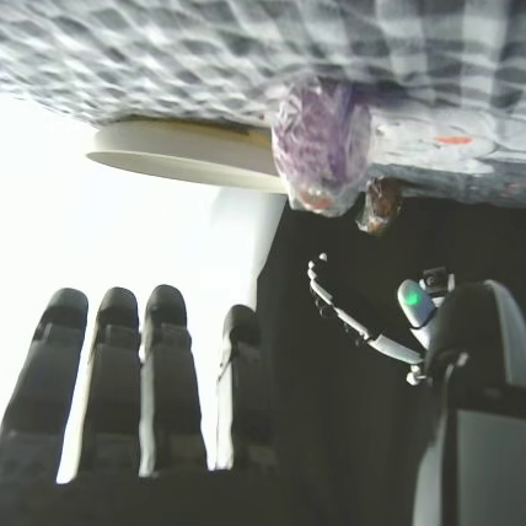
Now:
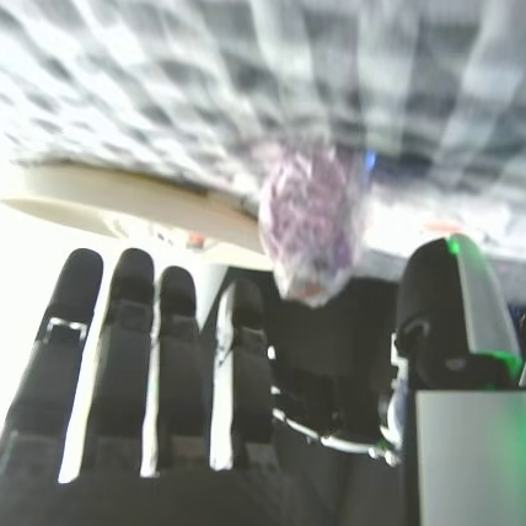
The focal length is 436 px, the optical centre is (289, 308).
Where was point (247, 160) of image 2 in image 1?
[265, 100]
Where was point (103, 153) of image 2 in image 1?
[159, 107]
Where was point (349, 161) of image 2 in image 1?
[336, 94]
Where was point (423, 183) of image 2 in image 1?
[411, 103]
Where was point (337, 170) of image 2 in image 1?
[323, 102]
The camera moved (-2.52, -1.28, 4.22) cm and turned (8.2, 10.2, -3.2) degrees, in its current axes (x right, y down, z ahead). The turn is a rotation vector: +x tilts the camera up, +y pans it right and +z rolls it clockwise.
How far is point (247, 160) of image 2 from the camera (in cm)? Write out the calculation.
In image 1: (265, 100)
Lens distortion: too large to triangulate
Depth by eye ~ 16.2 cm
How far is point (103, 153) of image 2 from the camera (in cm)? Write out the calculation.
In image 1: (159, 107)
Lens distortion: too large to triangulate
Depth by eye ~ 19.8 cm
